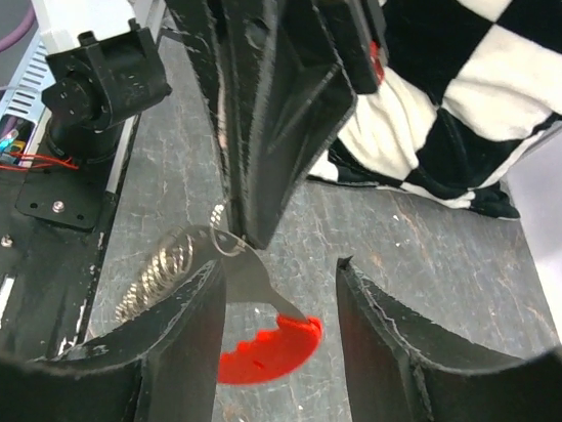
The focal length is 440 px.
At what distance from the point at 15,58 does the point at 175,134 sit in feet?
0.601

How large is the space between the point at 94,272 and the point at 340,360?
272 mm

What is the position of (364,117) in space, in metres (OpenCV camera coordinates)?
(0.114, -0.127, 0.604)

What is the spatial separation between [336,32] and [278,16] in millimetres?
30

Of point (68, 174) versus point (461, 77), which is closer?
point (68, 174)

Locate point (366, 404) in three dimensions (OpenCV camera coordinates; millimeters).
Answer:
(17, 38, 86)

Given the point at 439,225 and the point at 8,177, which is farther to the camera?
the point at 439,225

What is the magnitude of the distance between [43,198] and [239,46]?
33.4 centimetres

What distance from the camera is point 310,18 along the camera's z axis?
0.525ft

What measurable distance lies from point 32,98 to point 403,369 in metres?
0.509

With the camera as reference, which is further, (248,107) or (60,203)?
(60,203)

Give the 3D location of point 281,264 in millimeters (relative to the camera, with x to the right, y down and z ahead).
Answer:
(0, 62, 512)

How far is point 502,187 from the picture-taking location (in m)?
0.837

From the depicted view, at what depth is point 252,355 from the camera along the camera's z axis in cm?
21.6

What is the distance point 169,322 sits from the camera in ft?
0.296

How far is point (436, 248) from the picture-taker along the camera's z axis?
2.180 ft

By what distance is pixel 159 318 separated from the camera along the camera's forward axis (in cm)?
9.3

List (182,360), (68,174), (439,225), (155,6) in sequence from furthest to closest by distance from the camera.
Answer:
(439,225), (155,6), (68,174), (182,360)

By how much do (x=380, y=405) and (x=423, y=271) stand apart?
0.580m

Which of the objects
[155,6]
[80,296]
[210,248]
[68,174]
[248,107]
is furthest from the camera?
[155,6]

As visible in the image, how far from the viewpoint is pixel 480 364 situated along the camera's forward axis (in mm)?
64

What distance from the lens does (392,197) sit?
0.674 metres

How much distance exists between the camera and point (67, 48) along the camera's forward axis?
33.9cm
